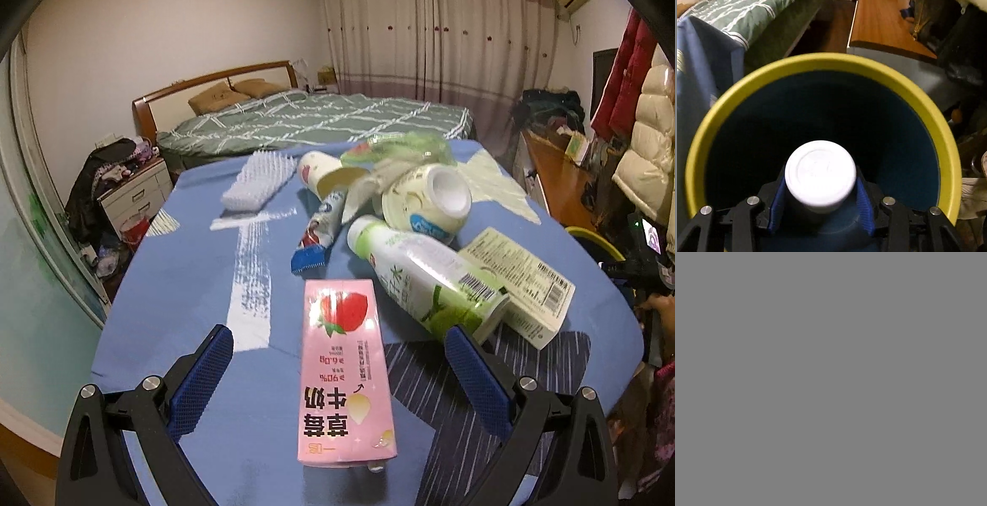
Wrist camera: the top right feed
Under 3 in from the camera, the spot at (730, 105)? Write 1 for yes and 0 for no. 0
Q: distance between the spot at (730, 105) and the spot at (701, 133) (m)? About 0.041 m.
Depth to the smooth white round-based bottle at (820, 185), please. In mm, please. About 93 mm.
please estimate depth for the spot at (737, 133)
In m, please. About 0.152 m.
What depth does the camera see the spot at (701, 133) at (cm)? About 11.4 cm.
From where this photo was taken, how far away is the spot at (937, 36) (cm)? About 33.1 cm.
